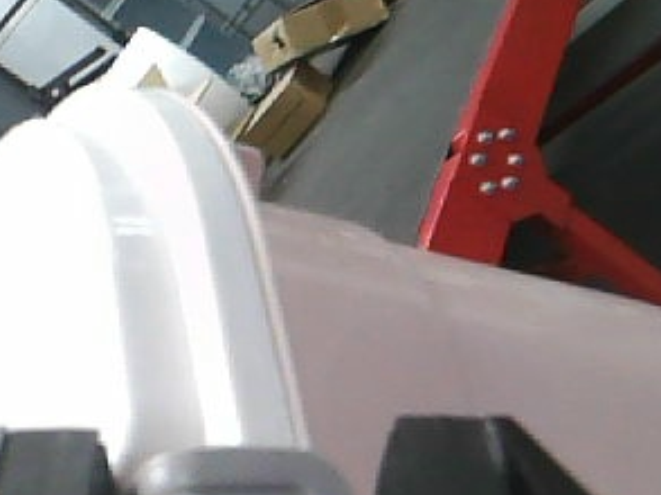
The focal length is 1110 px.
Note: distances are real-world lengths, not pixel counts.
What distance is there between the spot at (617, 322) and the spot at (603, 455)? Roughly 6.6 cm
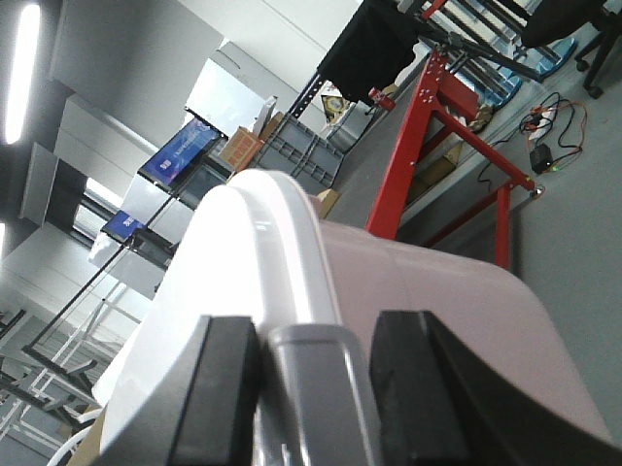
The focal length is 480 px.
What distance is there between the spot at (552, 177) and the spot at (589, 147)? Roughly 17.9 cm
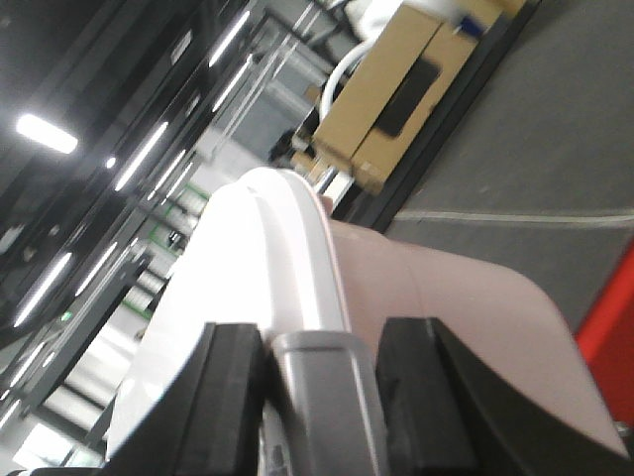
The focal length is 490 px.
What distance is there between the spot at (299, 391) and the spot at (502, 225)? Roughly 77.3 cm
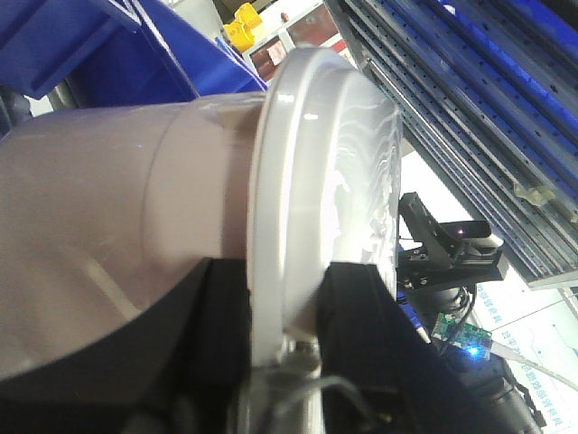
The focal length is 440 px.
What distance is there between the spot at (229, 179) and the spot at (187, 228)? Roughly 1.9 cm
